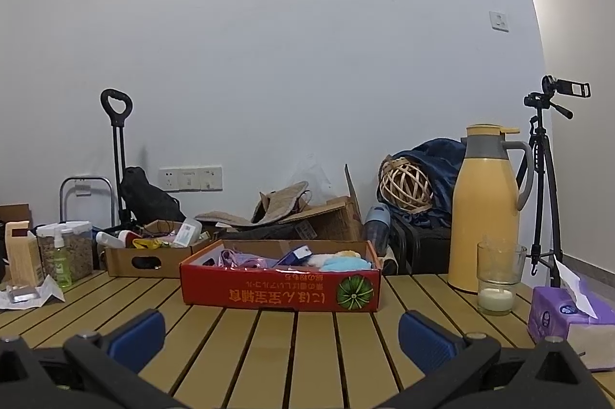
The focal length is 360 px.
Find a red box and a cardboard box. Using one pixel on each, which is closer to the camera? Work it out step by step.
Red box: pixel (291, 288), depth ≈ 54.7 cm
Cardboard box: pixel (125, 262), depth ≈ 74.3 cm
Depths: 54.7 < 74.3
Closer to the camera: red box
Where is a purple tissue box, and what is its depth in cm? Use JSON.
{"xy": [567, 321], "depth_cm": 28.9}
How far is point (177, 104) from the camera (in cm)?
128.2
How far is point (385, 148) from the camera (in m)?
1.247
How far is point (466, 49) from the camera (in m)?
1.159
